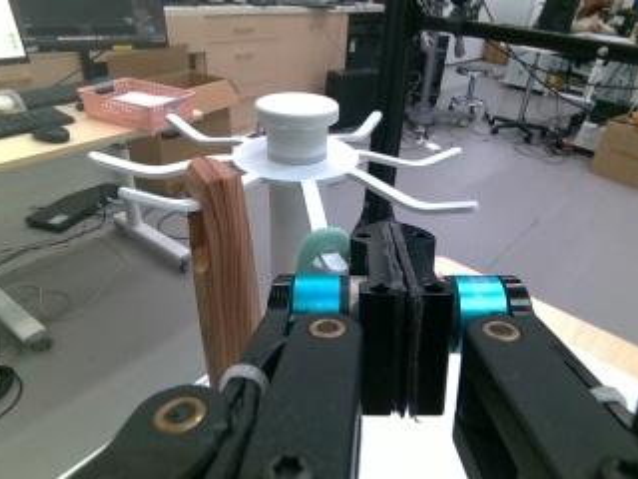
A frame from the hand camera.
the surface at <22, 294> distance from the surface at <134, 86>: 0.9 m
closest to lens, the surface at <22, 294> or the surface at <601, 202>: the surface at <22, 294>
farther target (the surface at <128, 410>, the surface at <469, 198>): the surface at <469, 198>
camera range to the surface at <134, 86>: 1.5 m
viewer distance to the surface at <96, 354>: 1.4 m
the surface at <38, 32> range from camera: 1.4 m
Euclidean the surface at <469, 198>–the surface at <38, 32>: 2.1 m
